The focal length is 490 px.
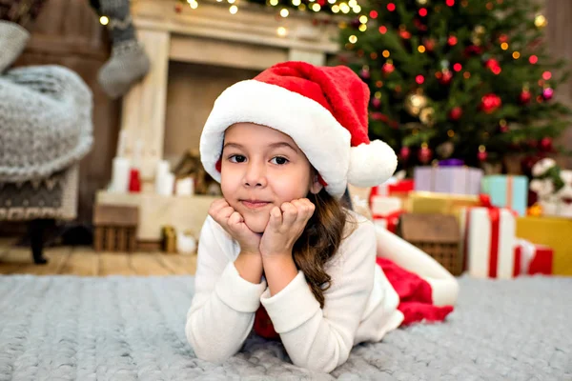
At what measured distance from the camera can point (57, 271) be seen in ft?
5.16

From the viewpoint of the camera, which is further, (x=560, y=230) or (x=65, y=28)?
(x=65, y=28)

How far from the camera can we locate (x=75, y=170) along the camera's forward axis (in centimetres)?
166

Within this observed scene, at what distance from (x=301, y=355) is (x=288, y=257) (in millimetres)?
137

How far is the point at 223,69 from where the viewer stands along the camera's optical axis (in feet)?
9.67

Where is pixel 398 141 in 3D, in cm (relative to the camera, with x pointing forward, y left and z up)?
(243, -56, 24)

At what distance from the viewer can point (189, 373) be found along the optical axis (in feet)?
2.12

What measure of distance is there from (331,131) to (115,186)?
1904 mm

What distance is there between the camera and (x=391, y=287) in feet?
3.28

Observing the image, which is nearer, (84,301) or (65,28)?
(84,301)

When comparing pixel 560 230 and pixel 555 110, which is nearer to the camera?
pixel 560 230

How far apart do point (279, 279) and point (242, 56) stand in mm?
2275

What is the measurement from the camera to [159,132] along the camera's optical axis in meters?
2.56

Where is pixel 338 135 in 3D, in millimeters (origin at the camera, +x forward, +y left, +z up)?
(687, -75, 77)

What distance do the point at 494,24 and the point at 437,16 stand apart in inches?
11.8

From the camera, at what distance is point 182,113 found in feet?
9.51

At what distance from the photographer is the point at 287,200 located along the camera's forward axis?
667 millimetres

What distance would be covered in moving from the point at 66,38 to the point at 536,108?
2406 mm

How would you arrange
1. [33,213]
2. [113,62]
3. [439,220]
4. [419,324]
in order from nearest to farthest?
[419,324] → [33,213] → [439,220] → [113,62]

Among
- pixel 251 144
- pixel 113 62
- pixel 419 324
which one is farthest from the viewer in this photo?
pixel 113 62

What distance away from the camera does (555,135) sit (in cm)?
237

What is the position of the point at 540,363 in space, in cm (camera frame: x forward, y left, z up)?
(79, -42, -28)

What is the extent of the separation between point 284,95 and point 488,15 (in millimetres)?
2127
